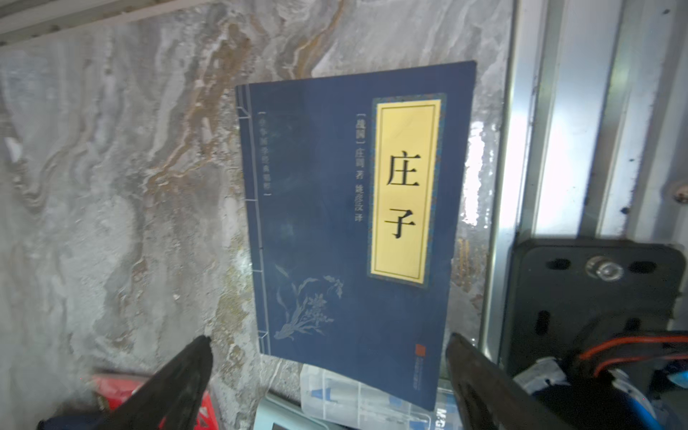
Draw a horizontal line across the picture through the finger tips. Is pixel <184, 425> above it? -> No.
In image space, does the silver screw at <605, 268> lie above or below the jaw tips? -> The silver screw at <605, 268> appears above the jaw tips in the picture.
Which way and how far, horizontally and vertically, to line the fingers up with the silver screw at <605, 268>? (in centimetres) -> That's 14.5 cm to the right and 0.7 cm up.
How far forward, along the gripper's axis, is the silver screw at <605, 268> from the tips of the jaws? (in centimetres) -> Roughly 3.5 cm.
